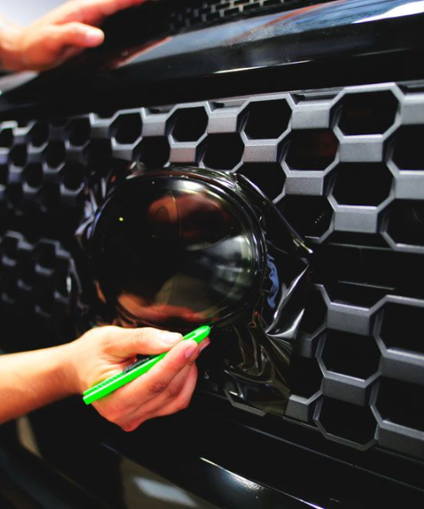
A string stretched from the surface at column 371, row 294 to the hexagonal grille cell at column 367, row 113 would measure 17cm.
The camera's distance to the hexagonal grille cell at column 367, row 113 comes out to 60cm.
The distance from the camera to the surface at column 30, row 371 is 76cm.
